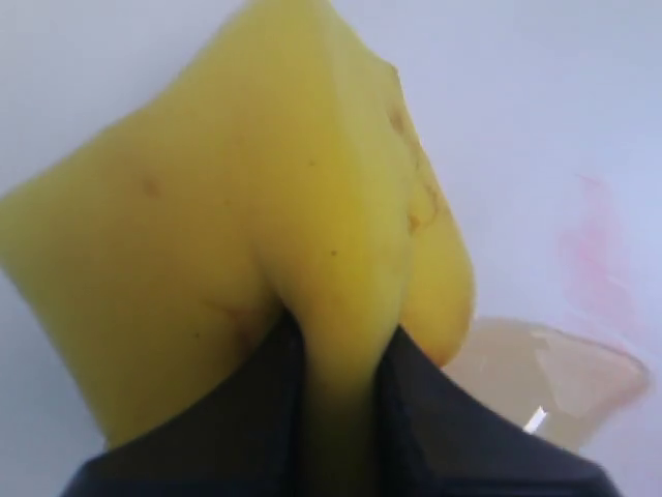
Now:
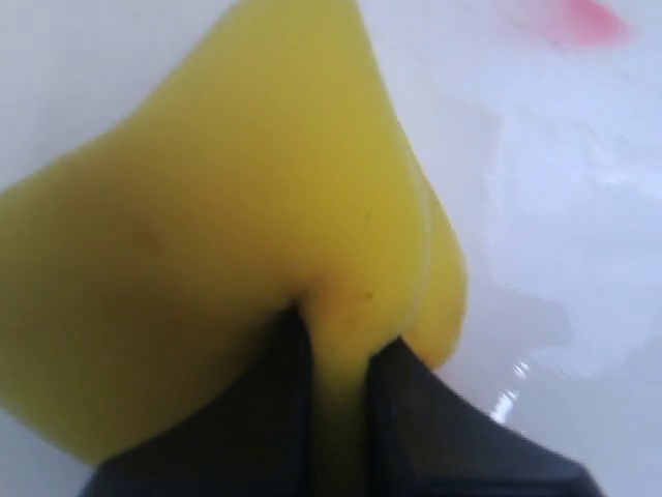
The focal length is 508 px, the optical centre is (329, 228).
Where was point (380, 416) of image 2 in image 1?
on the gripper
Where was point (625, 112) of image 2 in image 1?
out of view
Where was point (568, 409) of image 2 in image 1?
out of view
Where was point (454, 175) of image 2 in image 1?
out of view
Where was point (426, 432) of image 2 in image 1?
on the gripper
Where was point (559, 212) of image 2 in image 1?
out of view
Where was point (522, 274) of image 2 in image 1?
out of view
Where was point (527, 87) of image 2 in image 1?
out of view
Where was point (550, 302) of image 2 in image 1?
out of view
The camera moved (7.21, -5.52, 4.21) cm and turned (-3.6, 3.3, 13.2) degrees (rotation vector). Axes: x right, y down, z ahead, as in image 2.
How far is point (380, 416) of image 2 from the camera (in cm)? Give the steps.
Same point in image 1: it moves with the camera, so can't triangulate
Estimated depth ≈ 7.3 cm
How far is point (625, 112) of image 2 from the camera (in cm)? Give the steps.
Same point in image 1: out of view, so can't triangulate
Estimated depth ≈ 13.5 cm
